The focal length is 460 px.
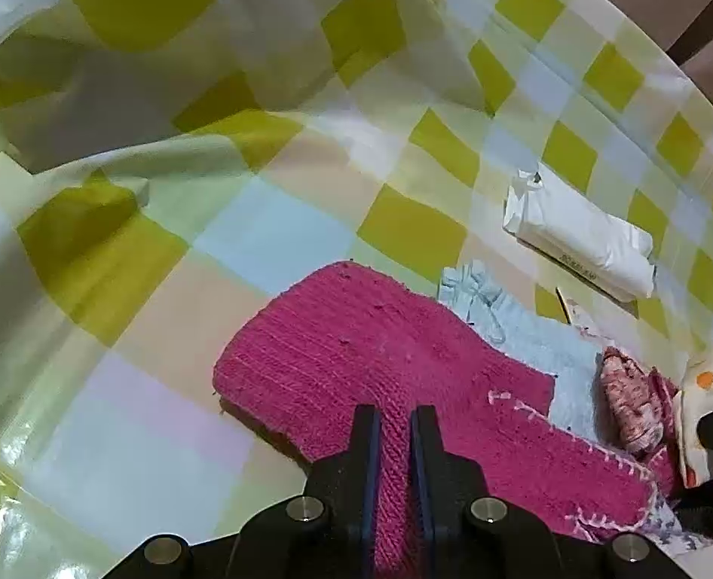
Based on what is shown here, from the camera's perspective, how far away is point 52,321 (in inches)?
5.06

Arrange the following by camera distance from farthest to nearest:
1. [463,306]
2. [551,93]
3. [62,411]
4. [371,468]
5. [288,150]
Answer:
[551,93], [288,150], [463,306], [62,411], [371,468]

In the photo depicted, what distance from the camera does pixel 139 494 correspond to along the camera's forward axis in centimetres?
11.6

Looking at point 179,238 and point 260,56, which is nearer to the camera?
point 179,238

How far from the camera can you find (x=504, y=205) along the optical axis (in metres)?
0.316

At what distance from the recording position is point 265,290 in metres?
0.180

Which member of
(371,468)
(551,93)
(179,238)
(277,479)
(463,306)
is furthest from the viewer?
(551,93)

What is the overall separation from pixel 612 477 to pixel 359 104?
0.254 metres

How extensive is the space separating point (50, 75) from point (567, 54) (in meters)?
0.433

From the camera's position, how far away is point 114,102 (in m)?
0.165

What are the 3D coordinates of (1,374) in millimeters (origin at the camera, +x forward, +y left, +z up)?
(108, 107, -25)

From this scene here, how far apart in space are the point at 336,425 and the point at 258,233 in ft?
0.322

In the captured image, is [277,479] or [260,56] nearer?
[277,479]

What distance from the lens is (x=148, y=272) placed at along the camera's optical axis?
160 mm

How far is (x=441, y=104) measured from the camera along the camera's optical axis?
33.4 centimetres

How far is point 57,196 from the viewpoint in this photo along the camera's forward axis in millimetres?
131

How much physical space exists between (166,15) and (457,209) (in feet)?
0.645

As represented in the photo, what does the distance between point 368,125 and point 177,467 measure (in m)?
0.232

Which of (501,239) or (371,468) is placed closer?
(371,468)

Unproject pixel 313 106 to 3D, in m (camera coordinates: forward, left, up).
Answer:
(0.263, 0.027, 0.109)

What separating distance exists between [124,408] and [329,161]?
0.546ft

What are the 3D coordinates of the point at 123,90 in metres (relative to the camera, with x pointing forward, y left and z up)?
(0.165, 0.099, 0.082)

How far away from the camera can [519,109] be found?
386 millimetres
